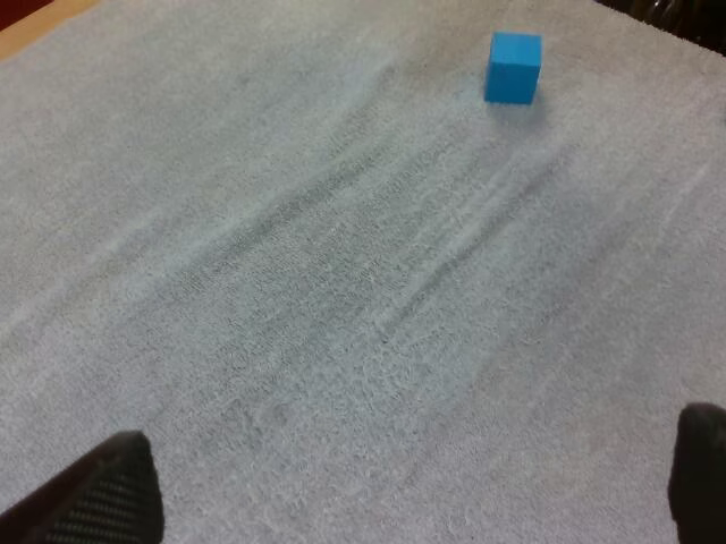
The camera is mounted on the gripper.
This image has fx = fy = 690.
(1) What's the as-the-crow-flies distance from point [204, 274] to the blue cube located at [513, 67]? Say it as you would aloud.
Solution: Twenty-eight centimetres
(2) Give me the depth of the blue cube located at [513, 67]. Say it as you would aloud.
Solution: Fifty-three centimetres
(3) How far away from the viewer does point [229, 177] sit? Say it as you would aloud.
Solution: Fifty-one centimetres
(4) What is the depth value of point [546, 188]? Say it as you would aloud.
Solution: Fifty-one centimetres
